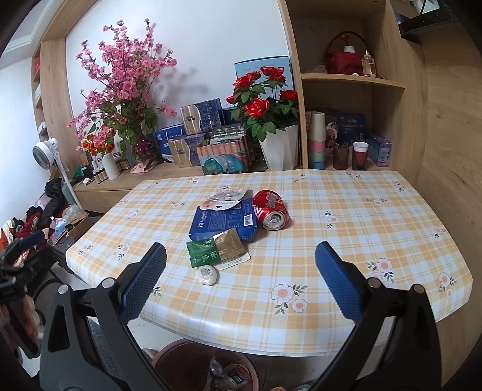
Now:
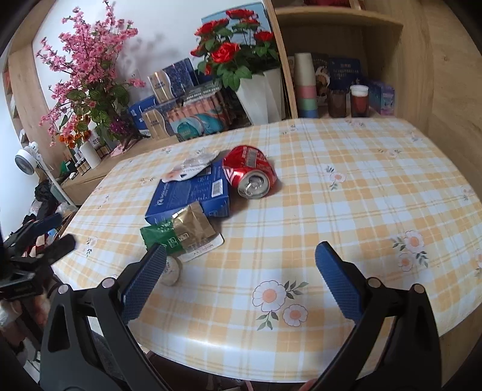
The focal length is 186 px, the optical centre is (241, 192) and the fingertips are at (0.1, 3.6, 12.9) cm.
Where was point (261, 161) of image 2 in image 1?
[279, 203]
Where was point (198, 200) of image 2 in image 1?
[235, 227]
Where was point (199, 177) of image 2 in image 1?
[232, 209]
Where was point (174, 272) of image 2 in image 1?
[213, 276]
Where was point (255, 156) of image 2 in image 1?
[274, 199]
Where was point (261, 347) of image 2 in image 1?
[277, 326]
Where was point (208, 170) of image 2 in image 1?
[239, 205]
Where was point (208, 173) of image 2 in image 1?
[239, 207]
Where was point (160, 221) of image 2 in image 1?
[202, 239]
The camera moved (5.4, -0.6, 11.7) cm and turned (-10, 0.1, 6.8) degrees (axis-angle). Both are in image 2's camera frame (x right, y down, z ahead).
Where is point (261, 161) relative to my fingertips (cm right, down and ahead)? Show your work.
Match in image 1: (279, 203)
Lens distortion: small
Without the rotation = (279, 203) rotated by (10, -0.1, -6.8) degrees = (278, 166)
Parallax in x = 278 − 261 = 17 px
Pixels from centre = 278 − 241 = 37 px
Depth = (focal length × move right − pixels from centre × move ahead) / parallax = (186 × 5.4 − 37 × 11.7) / 17 = (1004.4 − 432.9) / 17 = 571.5 / 17 = 33.6 cm
Right of the camera ≈ 3.6 cm
Down from the camera ≈ -5.8 cm
Offset = (right, down, depth) − fingertips = (3.6, -5.8, 33.6) − (0.1, 3.6, 12.9) = (3.5, -9.4, 20.7) cm
Between the fingers? no
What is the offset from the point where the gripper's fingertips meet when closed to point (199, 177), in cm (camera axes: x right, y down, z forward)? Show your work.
Match in image 1: (232, 209)
Lens distortion: small
Without the rotation = (232, 209) rotated by (10, -0.1, -6.8) degrees = (232, 177)
Parallax in x = 232 − 199 = 33 px
Pixels from centre = 232 − 241 = -9 px
Depth = (focal length × move right − pixels from centre × move ahead) / parallax = (186 × 5.4 − (-9) × 11.7) / 33 = (1004.4 − (-105.3)) / 33 = 1109.7 / 33 = 33.6 cm
Right of the camera ≈ -7.7 cm
Down from the camera ≈ -2.9 cm
Offset = (right, down, depth) − fingertips = (-7.7, -2.9, 33.6) − (0.1, 3.6, 12.9) = (-7.8, -6.5, 20.7) cm
Between the fingers? no
